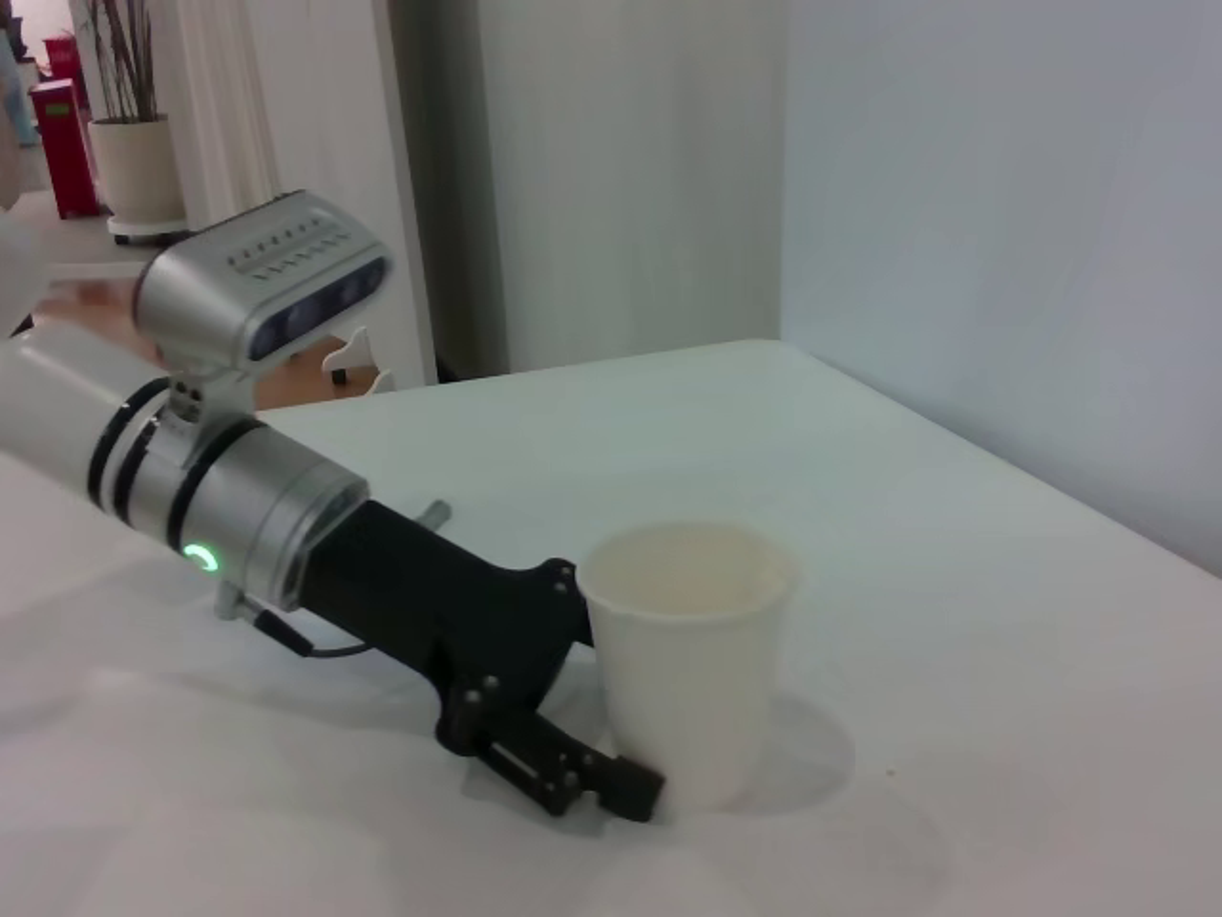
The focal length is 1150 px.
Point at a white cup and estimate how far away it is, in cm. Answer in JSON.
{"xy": [684, 597], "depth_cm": 40.6}
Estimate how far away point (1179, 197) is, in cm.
52.5
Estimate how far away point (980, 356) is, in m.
0.672
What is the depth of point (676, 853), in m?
0.380
